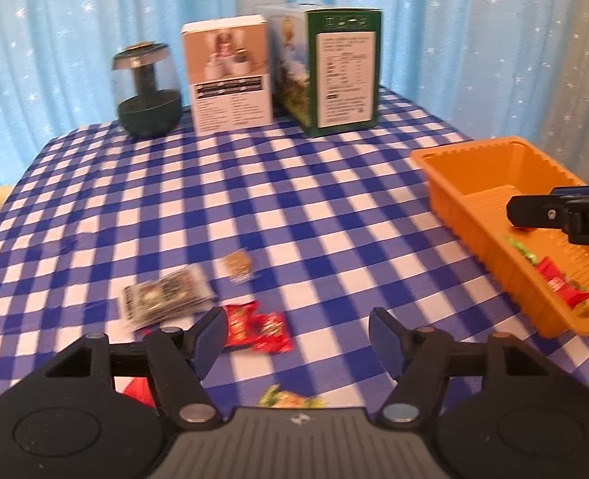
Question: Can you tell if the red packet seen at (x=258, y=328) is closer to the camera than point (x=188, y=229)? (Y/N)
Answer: Y

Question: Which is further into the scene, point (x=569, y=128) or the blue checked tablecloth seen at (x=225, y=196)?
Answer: point (x=569, y=128)

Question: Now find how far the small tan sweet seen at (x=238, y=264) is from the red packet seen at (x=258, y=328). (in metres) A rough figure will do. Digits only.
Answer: 0.08

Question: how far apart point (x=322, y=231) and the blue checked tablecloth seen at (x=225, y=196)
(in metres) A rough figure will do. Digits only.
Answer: 0.13

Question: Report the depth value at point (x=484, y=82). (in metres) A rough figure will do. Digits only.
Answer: 0.77

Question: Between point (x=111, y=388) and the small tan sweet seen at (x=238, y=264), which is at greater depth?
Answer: small tan sweet seen at (x=238, y=264)

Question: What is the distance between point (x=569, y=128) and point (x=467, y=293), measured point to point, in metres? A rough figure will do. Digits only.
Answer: 1.05

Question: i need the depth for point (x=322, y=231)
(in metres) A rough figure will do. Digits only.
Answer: 0.37

